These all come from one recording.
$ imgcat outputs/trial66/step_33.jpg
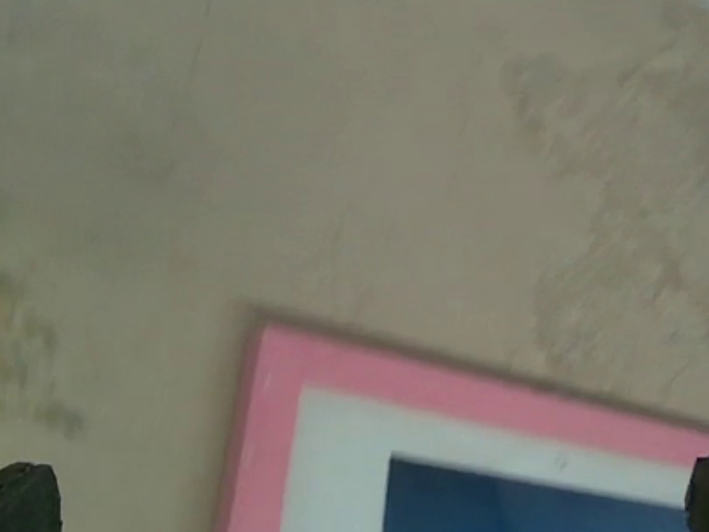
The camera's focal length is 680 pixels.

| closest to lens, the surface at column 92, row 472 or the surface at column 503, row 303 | surface at column 92, row 472 |
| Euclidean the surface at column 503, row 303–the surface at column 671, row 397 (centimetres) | 12.8 |
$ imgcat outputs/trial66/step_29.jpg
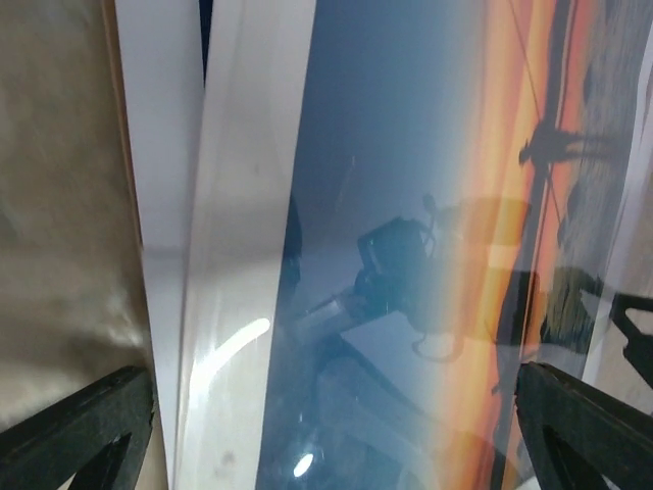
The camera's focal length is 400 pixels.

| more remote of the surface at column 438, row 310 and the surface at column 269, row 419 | surface at column 438, row 310 |
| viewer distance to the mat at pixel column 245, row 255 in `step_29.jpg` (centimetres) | 10.1 |
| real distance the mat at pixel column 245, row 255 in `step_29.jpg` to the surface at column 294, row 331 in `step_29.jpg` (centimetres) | 2.8 |
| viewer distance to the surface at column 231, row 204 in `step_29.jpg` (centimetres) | 9.6 |
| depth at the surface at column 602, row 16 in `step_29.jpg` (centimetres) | 19.2 |
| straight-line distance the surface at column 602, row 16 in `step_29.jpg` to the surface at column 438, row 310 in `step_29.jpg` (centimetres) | 16.8 |
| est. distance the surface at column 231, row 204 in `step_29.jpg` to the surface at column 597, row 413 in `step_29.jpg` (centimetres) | 8.4 |
